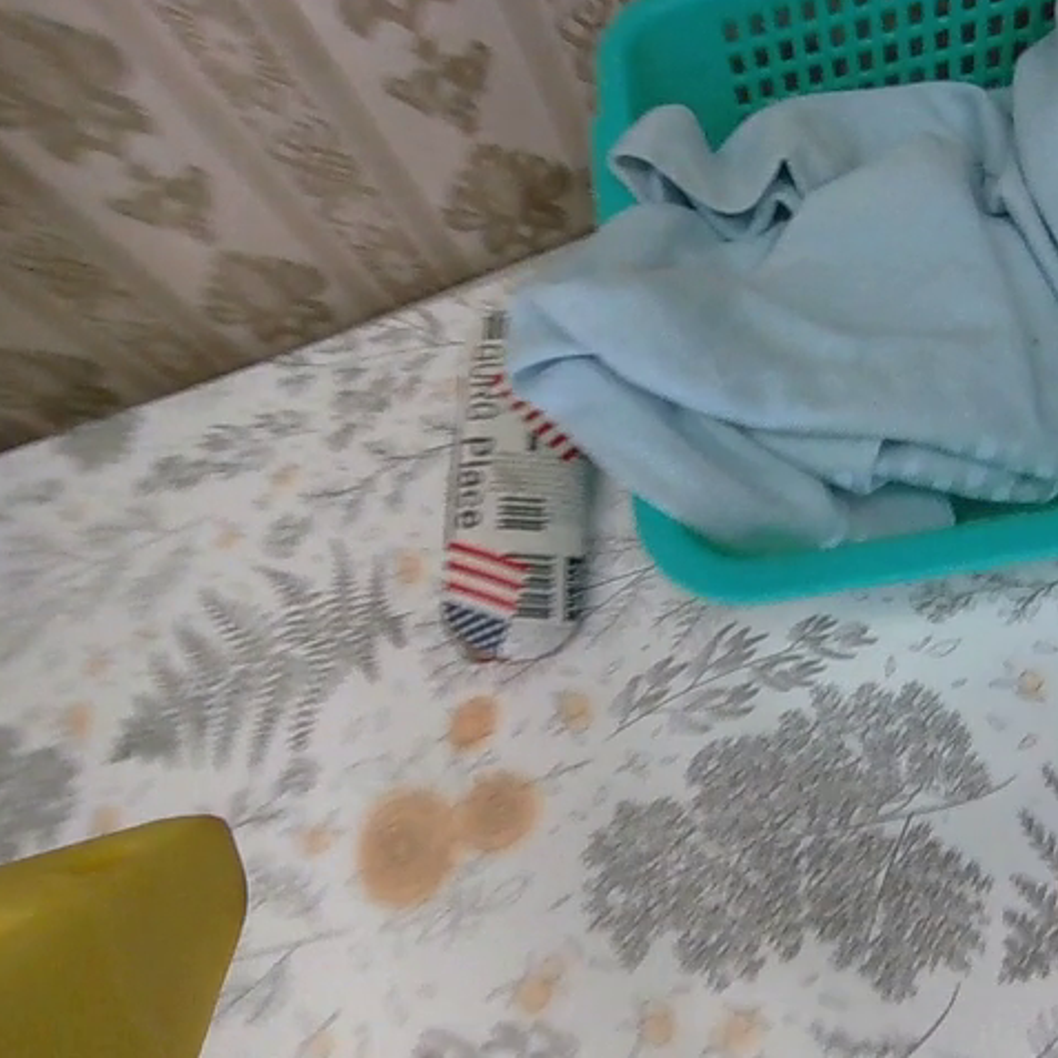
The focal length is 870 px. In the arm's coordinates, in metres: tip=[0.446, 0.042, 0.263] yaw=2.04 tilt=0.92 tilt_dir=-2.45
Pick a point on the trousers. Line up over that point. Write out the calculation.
Trousers: at (970, 327)
Going straight down, the gripper lands at: (840, 909)
Error right in the picture ≈ 0.066 m
Error up in the picture ≈ 0.166 m
Picture right, in the arm's axes = (cos(yaw), sin(yaw)) = (cos(2.04), sin(2.04)) = (-0.452, 0.892)
Picture up, in the arm's axes = (-sin(yaw), cos(yaw)) = (-0.892, -0.452)
Move = error right * picture right + error up * picture up = 0.066 * (-0.452, 0.892) + 0.166 * (-0.892, -0.452) = (-0.178, -0.016) m
New position = tip + move = (0.446, 0.042) + (-0.178, -0.016) = (0.268, 0.026) m
Distance to move = sqrt((-0.178)^2 + (-0.016)^2) = 0.179 m
Lined up already (within 0.02 m)? 0.179 >= 0.02, so no
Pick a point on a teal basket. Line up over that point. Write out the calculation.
Teal basket: at (1036, 533)
Going straight down, the gripper lands at: (840, 909)
Error right in the picture ≈ 0.070 m
Error up in the picture ≈ 0.087 m
Picture right, in the arm's axes = (cos(yaw), sin(yaw)) = (cos(2.04), sin(2.04)) = (-0.452, 0.892)
Picture up, in the arm's axes = (-sin(yaw), cos(yaw)) = (-0.892, -0.452)
Move = error right * picture right + error up * picture up = 0.070 * (-0.452, 0.892) + 0.087 * (-0.892, -0.452) = (-0.109, 0.023) m
New position = tip + move = (0.446, 0.042) + (-0.109, 0.023) = (0.337, 0.065) m
Distance to move = sqrt((-0.109)^2 + 0.023^2) = 0.111 m
Lined up already (within 0.02 m)? 0.111 >= 0.02, so no
